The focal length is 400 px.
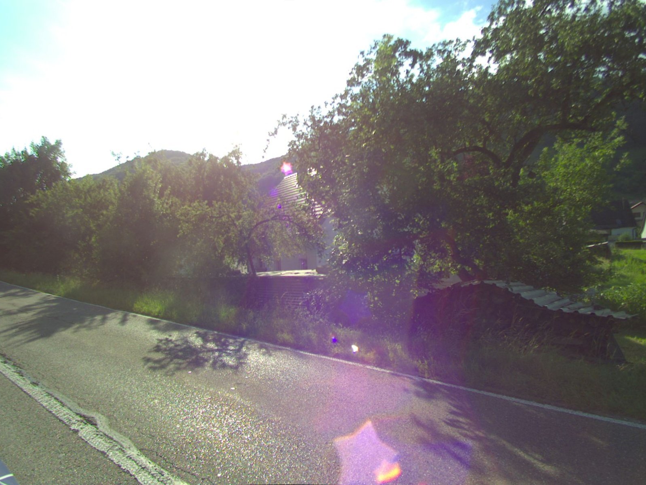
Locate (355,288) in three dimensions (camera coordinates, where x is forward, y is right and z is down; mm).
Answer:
(7826, 603, 868)

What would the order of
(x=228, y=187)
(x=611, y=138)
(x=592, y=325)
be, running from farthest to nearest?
1. (x=228, y=187)
2. (x=611, y=138)
3. (x=592, y=325)

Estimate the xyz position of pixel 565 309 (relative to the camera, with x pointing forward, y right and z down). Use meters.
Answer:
(6.63, 3.77, 1.02)

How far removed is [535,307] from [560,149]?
6107mm

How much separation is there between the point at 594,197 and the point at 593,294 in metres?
2.13

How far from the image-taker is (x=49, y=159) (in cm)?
2691

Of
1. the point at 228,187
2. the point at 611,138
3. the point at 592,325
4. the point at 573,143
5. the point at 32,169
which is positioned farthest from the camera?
the point at 32,169

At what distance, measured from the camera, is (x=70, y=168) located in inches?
1121

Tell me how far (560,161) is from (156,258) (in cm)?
1315

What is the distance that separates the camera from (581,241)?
353 inches

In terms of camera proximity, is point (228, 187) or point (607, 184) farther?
point (228, 187)

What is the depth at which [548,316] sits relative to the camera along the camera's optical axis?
6.98 m

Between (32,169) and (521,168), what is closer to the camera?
(521,168)

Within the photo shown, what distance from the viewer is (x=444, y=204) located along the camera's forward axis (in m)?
6.86

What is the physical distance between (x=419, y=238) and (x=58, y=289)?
11971 millimetres

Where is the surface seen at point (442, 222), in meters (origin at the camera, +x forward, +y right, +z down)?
(7.79, 2.24, -0.37)

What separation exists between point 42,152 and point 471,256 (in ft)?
94.1

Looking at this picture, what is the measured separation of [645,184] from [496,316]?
12.3 ft

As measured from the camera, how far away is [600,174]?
10495mm

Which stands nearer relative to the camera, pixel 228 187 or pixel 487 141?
pixel 487 141

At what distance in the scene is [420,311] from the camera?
8158 mm

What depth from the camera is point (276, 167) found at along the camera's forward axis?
9.84 metres

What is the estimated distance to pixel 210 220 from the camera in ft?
32.9
